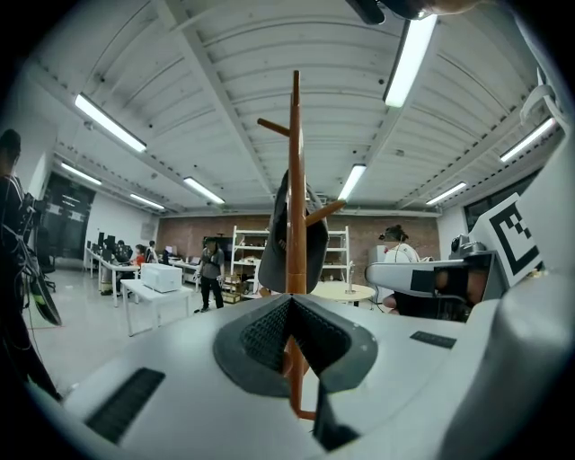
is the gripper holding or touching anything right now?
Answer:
looks like the brown rack's post
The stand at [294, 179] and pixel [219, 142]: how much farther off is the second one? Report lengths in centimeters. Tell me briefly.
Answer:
Roughly 149 centimetres.
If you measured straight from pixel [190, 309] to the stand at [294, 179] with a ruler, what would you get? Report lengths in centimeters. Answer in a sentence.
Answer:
It comes to 200 centimetres.
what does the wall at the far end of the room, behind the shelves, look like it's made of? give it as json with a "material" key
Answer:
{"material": "brick"}
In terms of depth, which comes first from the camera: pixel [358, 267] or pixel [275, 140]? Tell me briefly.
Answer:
Should be pixel [275, 140].
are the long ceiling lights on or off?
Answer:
switched on
